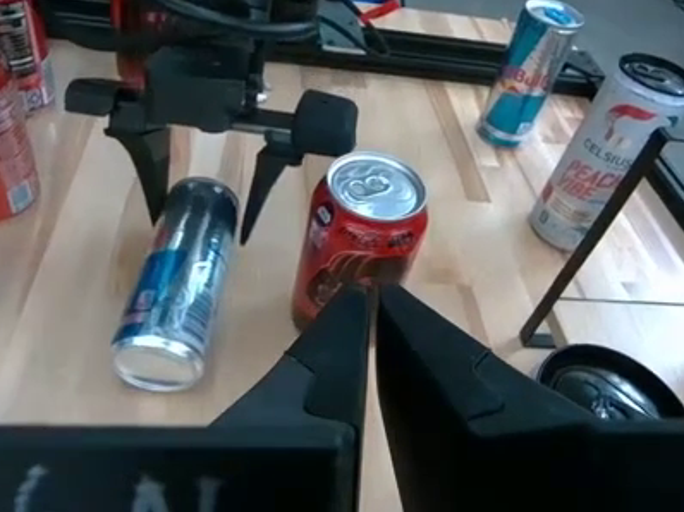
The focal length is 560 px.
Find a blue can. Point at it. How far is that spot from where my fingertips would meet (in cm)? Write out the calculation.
Where the fingertips would meet: pixel (383, 314), depth ≈ 10.9 cm
Blue can: pixel (549, 21), depth ≈ 47.6 cm
Ahead = object depth - fingertip depth = 47.6 - 10.9 = 36.7 cm
Right of the fingertips ≈ 17.8 cm
Down from the fingertips ≈ -18.7 cm
Total distance = √(ahead² + right² + down²) = √(36.7² + 17.8² + (-18.7)²) = 44.9 cm
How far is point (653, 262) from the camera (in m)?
0.475
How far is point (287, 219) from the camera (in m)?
0.441
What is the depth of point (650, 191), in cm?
55.2
